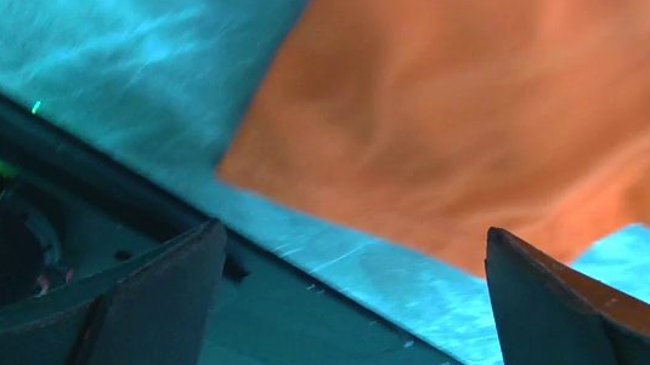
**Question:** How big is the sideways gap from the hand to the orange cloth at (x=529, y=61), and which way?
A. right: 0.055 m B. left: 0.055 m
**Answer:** A. right: 0.055 m

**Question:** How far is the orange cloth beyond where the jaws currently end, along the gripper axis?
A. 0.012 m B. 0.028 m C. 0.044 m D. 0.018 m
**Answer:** C. 0.044 m

